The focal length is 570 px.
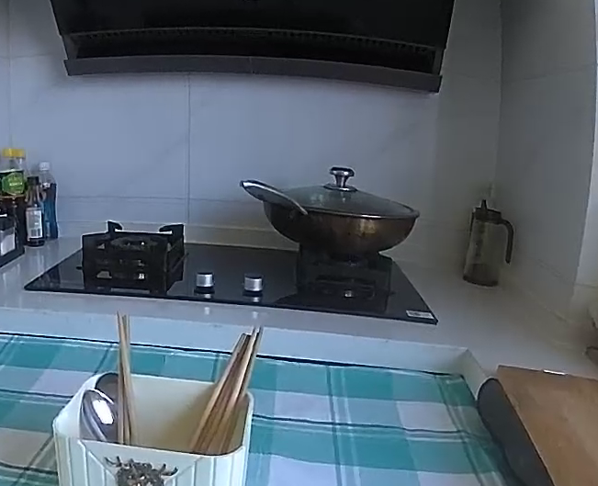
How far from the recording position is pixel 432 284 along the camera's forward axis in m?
1.240

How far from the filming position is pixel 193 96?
136.9cm

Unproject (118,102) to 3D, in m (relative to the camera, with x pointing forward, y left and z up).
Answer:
(1.361, 0.436, 0.371)

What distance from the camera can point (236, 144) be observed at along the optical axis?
4.578ft

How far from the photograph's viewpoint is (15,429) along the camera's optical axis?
0.597 meters

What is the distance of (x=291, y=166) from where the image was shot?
4.627ft

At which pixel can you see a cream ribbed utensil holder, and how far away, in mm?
(154, 473), 401 mm

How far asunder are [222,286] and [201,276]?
0.066 meters

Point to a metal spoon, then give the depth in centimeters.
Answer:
(99, 413), 48.4 centimeters

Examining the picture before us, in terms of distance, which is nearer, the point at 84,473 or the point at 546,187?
the point at 84,473

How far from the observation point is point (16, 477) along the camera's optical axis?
0.509 metres

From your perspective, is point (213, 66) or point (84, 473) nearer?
point (84, 473)

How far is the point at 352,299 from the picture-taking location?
1055mm

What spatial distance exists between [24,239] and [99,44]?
518 millimetres

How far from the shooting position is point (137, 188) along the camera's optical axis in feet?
4.613

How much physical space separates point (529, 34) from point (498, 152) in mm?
331

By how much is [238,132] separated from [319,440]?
0.903 metres

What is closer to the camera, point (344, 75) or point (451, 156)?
point (344, 75)

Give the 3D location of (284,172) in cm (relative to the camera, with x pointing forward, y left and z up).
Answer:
(141.0, 3.2, 17.6)
